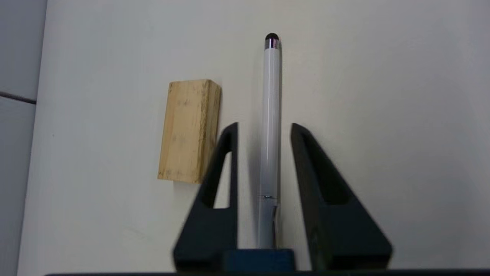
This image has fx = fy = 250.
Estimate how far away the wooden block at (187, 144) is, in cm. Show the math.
Real span: about 5.8 cm
Edge pixels: (183, 182), (196, 80)
Apparent span = sqrt((196 - 183)^2 + (182 - 80)^2) = 103 px
Depth = focal length * real span / apparent span = 250 * 5.8 / 103 = 14.1 cm
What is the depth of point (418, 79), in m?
0.12
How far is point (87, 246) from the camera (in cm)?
18.0
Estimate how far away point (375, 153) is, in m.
0.12
